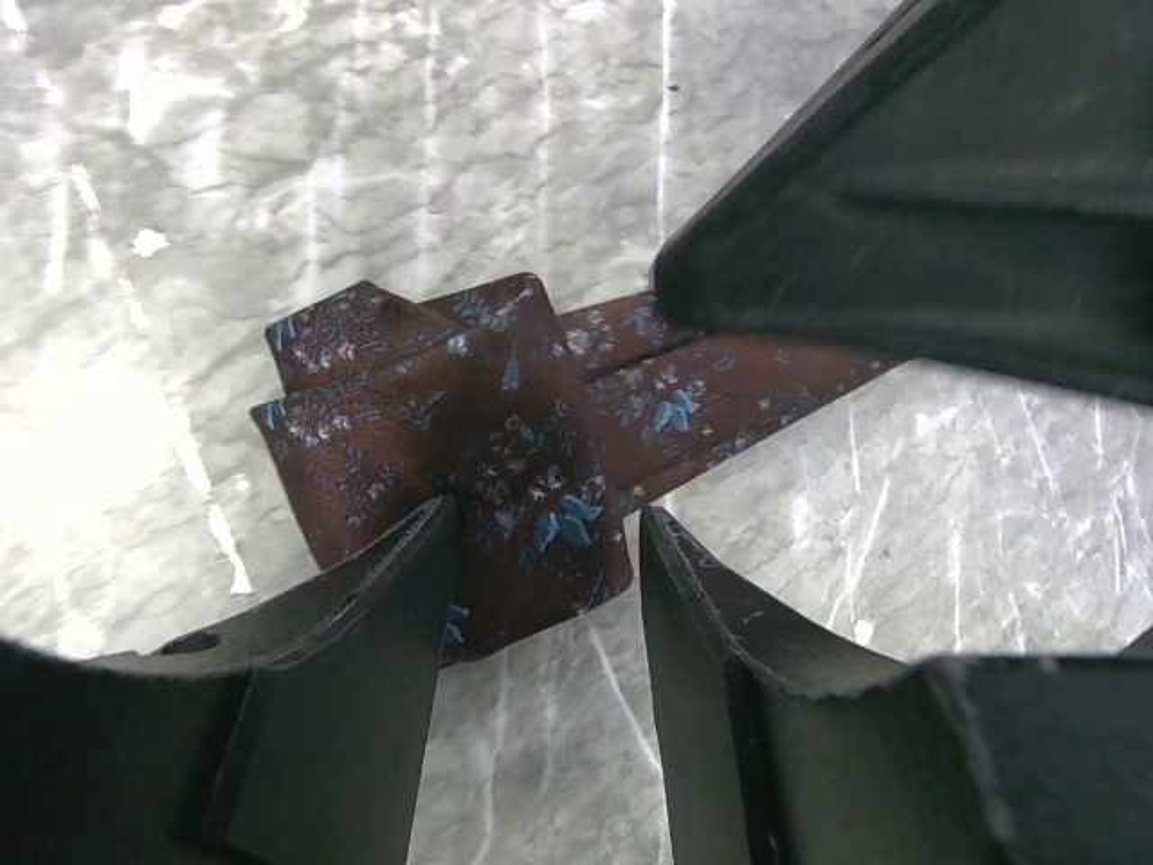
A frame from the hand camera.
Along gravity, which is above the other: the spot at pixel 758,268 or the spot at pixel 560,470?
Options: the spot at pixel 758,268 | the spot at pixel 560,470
the spot at pixel 758,268

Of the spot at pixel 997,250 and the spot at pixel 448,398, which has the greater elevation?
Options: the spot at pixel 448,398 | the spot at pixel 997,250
the spot at pixel 997,250

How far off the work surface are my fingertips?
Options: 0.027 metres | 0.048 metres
0.048 metres

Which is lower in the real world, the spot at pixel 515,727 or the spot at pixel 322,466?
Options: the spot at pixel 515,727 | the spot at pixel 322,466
the spot at pixel 515,727

